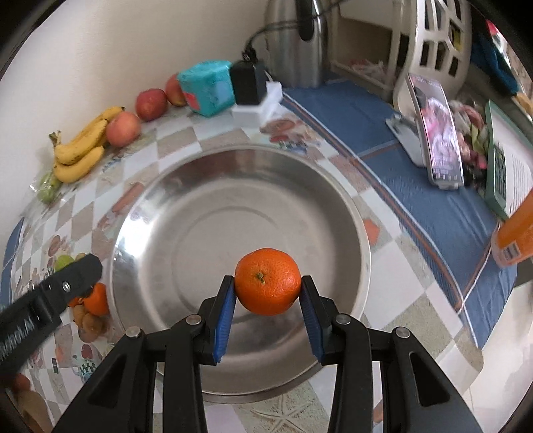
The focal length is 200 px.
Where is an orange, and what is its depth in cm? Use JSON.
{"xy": [267, 274], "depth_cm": 10.6}
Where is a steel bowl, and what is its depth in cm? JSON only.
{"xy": [226, 203], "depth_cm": 21.0}
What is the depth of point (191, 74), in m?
0.23
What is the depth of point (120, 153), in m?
0.29
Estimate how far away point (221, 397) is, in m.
0.10
